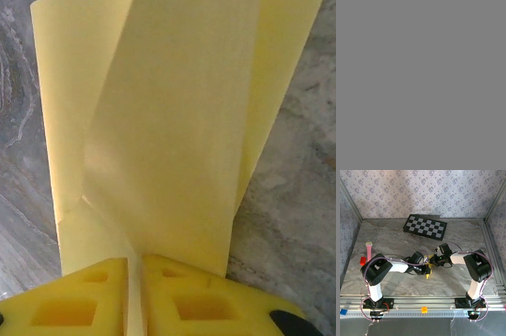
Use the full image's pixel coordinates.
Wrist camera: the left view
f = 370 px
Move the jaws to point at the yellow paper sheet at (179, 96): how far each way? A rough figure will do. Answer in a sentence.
Go 0 inches to the right and 2 inches up.
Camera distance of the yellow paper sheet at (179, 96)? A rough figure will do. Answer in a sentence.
It's about 3 inches away.
